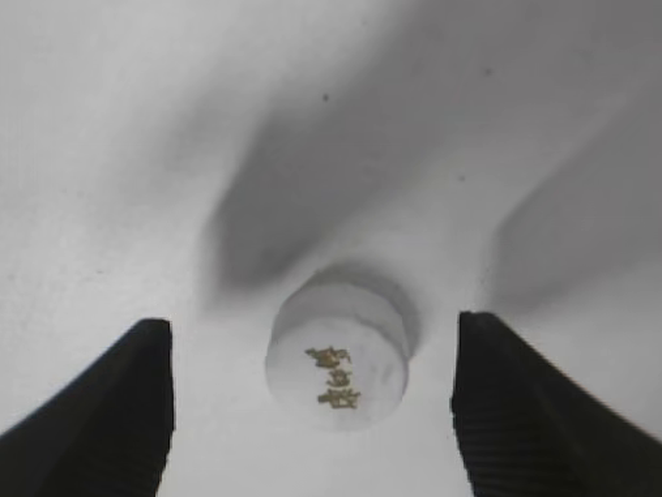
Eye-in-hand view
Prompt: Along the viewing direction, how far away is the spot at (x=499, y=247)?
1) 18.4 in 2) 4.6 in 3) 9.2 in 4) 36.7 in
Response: 2

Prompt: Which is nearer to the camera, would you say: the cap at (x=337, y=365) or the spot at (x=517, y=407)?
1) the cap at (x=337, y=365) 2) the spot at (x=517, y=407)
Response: 2

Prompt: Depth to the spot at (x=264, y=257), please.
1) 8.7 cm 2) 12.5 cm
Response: 2

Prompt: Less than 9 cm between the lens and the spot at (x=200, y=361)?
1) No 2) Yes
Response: 1

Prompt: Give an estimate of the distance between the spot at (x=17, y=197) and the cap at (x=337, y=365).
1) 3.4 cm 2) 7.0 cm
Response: 2

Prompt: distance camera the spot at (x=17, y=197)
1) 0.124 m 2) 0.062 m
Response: 1

